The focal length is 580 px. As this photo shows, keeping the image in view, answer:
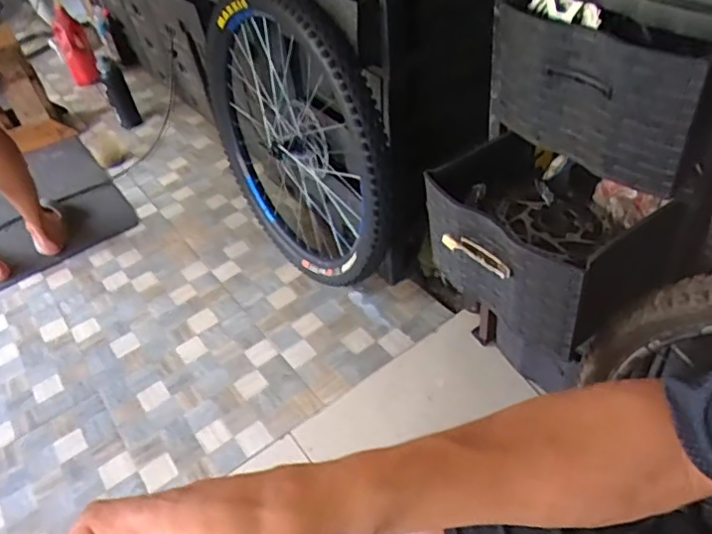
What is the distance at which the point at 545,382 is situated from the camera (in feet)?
3.97

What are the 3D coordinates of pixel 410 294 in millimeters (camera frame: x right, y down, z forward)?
(141, 70, 1484)

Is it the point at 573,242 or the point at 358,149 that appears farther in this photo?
the point at 358,149

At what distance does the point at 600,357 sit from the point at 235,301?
1.03 metres

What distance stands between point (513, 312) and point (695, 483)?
19.21 inches

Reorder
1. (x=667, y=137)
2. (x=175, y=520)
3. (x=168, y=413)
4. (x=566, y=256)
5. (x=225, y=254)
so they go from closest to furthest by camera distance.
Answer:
(x=175, y=520), (x=667, y=137), (x=566, y=256), (x=168, y=413), (x=225, y=254)

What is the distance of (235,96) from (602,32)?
1086mm

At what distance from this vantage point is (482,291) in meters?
0.89

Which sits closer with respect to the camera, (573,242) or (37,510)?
(573,242)

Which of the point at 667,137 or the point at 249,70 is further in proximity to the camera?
the point at 249,70

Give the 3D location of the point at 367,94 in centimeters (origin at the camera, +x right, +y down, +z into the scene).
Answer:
(2.3, -33.6, 112.2)

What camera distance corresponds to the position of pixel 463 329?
137.9 centimetres

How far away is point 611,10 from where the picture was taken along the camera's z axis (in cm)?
69.8

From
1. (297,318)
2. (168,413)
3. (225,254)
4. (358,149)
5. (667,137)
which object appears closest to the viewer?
(667,137)

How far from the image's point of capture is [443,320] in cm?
143.0

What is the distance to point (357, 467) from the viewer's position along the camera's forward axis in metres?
0.30

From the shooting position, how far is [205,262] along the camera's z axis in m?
1.71

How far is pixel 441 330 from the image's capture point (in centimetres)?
139.7

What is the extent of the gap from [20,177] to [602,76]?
59.17 inches

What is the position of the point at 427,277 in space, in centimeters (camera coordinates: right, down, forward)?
(19.0, 2.8, 153.0)

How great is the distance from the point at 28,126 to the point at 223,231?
3.562ft

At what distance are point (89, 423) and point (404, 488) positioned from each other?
1.22m

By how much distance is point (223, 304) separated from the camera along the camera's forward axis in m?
1.56
